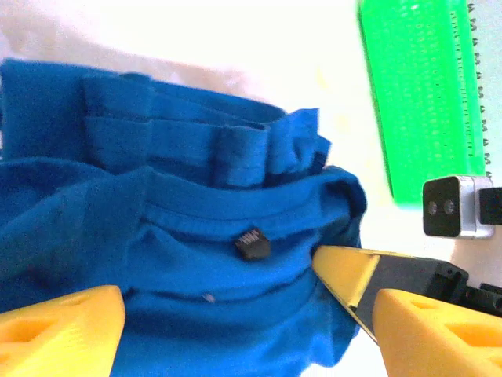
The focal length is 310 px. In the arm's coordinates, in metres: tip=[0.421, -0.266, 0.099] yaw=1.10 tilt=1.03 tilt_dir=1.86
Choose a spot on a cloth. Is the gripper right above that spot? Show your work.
Cloth: at (196, 236)
Where the gripper would land: (175, 292)
Error right in the image ≈ 0.010 m
Error up in the image ≈ 0.021 m
Image right, in the arm's axes = (cos(yaw), sin(yaw)) = (cos(1.10), sin(1.10)) = (0.454, 0.891)
Image up, in the arm's axes = (-sin(yaw), cos(yaw)) = (-0.891, 0.454)
Move = error right · image right + error up · image up = 0.010 · (0.454, 0.891) + 0.021 · (-0.891, 0.454) = (-0.014, 0.018) m
Goal = tip + move = (0.421, -0.266) + (-0.014, 0.018) = (0.407, -0.248) m
Length of the move = √((-0.014)² + 0.018²) = 0.023 m
Lined up (within 0.02 m)? 0.023 ≥ 0.02, so no
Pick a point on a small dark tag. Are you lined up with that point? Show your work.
Small dark tag: at (252, 244)
Where the gripper would land: (175, 292)
Error right in the image ≈ 0.037 m
Error up in the image ≈ 0.018 m
Image right, in the arm's axes = (cos(yaw), sin(yaw)) = (cos(1.10), sin(1.10)) = (0.454, 0.891)
Image up, in the arm's axes = (-sin(yaw), cos(yaw)) = (-0.891, 0.454)
Move = error right · image right + error up · image up = 0.037 · (0.454, 0.891) + 0.018 · (-0.891, 0.454) = (0.001, 0.041) m
Goal = tip + move = (0.421, -0.266) + (0.001, 0.041) = (0.422, -0.225) m
Length of the move = √(0.001² + 0.041²) = 0.041 m
Lined up (within 0.02 m)? 0.041 ≥ 0.02, so no
